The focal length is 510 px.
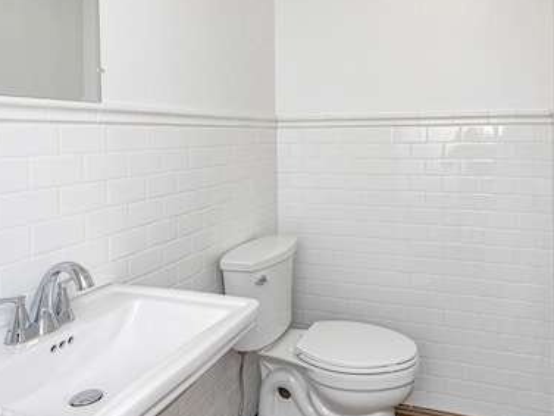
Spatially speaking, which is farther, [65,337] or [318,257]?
[318,257]

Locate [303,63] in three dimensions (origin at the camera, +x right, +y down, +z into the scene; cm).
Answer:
(14, -71, 253)

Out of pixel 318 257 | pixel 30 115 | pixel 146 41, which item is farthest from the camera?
pixel 318 257

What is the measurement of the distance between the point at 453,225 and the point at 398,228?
0.25 m

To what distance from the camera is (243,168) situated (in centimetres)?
224

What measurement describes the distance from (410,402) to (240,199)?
1295 mm

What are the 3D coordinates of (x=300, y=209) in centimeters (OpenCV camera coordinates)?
(12, 1, 257)

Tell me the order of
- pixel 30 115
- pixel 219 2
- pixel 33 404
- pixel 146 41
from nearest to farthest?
pixel 33 404
pixel 30 115
pixel 146 41
pixel 219 2

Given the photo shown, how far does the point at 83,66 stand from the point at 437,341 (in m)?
1.87

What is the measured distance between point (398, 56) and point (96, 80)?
1426 millimetres

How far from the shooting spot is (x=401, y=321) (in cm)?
239

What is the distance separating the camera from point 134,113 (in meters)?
1.58

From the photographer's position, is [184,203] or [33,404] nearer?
[33,404]

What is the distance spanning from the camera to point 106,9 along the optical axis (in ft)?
4.87

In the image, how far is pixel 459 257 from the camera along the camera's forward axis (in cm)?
228

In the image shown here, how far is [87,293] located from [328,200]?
1.38 metres

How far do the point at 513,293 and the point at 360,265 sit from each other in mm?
717

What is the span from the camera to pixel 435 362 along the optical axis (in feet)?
7.67

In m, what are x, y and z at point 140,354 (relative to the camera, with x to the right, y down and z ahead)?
(-0.33, 0.36, 1.24)

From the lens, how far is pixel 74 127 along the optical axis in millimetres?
1377

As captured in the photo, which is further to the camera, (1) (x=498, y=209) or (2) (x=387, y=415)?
(1) (x=498, y=209)

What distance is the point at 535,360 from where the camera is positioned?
2150 mm

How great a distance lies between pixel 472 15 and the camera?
220 cm
